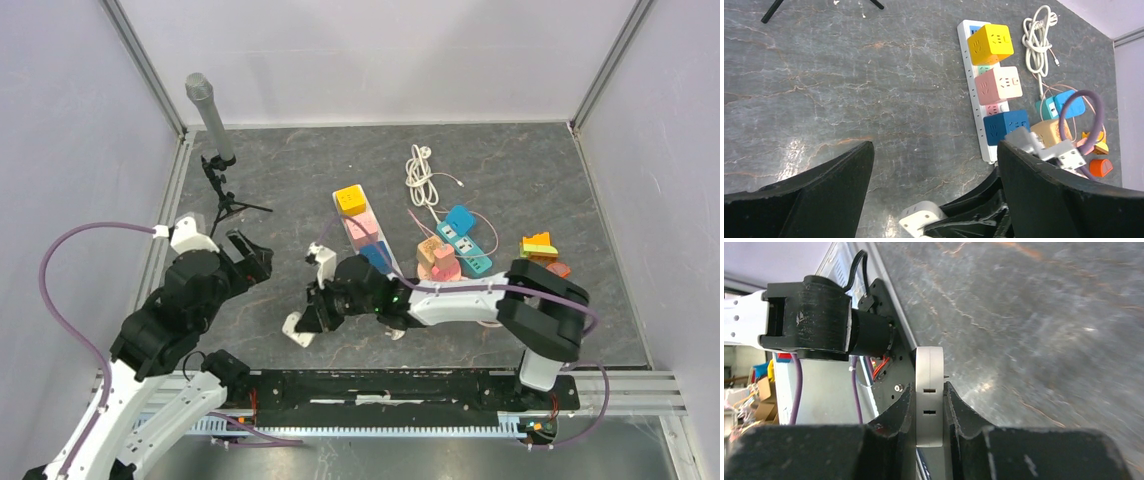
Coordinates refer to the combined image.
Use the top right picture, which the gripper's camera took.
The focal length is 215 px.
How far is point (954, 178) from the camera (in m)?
0.414
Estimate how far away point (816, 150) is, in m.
0.318
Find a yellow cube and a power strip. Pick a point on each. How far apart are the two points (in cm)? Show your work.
Yellow cube: at (990, 45), depth ~ 38.7 cm
Power strip: at (970, 81), depth ~ 44.6 cm
Gap in the image plane ~ 6.3 cm
Depth gap = 44.6 - 38.7 = 5.9 cm
Total distance = sqrt(gap in the image plane**2 + depth gap**2) = sqrt(6.3**2 + 5.9**2) = 8.6 cm
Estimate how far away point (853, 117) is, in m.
0.348
